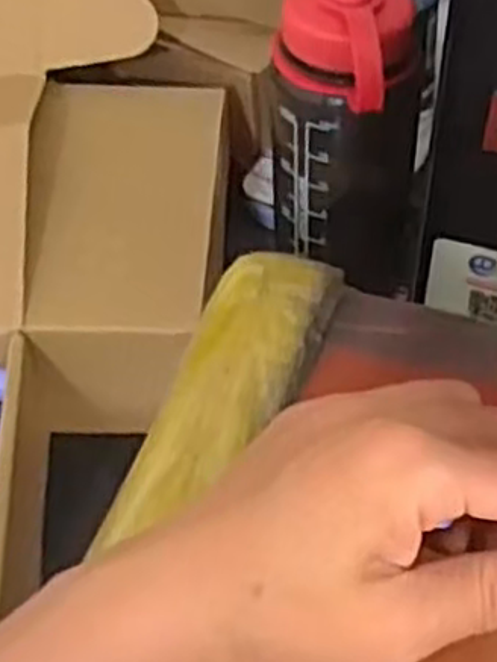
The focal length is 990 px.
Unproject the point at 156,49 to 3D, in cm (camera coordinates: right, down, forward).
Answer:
(-5.1, -15.8, 55.3)

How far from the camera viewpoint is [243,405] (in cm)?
32.6

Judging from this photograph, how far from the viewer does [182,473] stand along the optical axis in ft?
1.03

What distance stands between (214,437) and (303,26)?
18.2 centimetres

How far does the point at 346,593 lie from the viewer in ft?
0.79

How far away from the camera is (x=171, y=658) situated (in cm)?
23.9

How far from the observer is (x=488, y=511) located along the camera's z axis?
0.25 metres

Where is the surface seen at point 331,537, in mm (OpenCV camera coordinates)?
(20, 49, 238)

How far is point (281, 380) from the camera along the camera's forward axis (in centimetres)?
33.3

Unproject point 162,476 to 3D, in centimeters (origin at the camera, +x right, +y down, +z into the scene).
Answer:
(-2.6, 4.4, 31.3)

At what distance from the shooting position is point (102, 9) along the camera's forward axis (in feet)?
1.73

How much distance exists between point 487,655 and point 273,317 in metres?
0.13

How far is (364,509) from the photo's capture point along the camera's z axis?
9.34 inches

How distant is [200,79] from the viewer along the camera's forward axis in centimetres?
55.8
